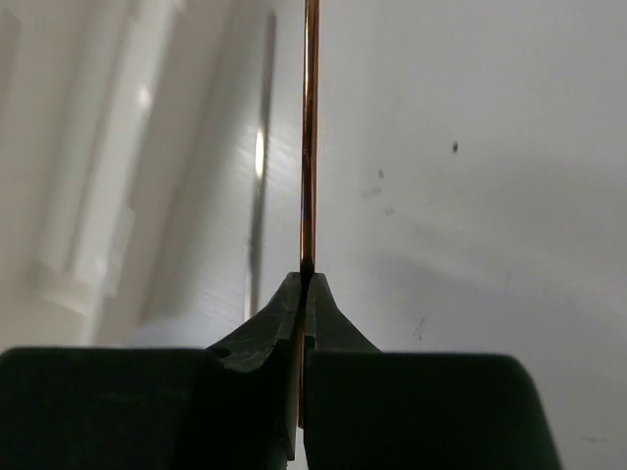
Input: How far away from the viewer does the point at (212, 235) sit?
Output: 23.5 cm
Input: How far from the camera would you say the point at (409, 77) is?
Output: 20.6 cm
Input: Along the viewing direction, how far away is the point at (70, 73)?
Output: 22.2 cm
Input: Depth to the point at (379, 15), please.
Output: 20.3 cm
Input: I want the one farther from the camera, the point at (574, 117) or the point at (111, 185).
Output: The point at (111, 185)
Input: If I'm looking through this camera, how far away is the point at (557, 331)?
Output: 21.8 cm
